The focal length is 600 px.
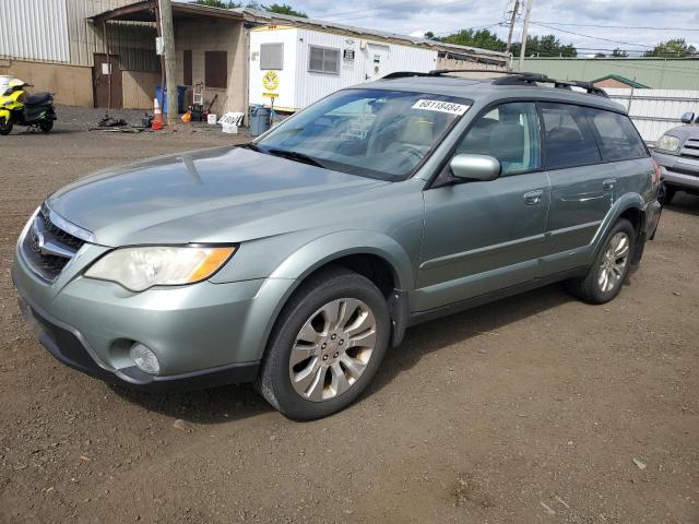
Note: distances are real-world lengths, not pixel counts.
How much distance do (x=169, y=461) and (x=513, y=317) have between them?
299cm

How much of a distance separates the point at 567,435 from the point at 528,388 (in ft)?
1.65

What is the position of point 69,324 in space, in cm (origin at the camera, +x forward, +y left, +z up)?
(258, 121, -27)

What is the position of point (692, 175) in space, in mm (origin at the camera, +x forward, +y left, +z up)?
(9469, -5444, 1376)

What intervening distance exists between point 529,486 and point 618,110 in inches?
143

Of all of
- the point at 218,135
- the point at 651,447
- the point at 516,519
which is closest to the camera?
the point at 516,519

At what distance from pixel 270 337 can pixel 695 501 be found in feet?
6.77

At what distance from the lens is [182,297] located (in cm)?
245

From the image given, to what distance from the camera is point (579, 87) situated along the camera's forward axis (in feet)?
16.9

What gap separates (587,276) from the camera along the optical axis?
16.1ft

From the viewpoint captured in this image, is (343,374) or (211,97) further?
(211,97)

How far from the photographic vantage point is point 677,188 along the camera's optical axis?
9.90 m

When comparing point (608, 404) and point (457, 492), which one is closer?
point (457, 492)

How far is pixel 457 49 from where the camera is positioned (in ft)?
83.7

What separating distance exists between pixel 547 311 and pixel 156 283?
347cm

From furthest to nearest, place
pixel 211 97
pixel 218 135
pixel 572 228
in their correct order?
pixel 211 97, pixel 218 135, pixel 572 228

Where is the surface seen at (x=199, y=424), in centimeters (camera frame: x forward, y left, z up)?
(297, 75, -81)

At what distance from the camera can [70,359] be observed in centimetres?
266

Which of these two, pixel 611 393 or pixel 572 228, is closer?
pixel 611 393

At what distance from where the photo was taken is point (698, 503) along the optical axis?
106 inches

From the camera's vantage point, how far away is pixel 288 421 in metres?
3.04

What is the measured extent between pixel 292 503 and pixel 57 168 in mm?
8524

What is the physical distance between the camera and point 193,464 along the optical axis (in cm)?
267
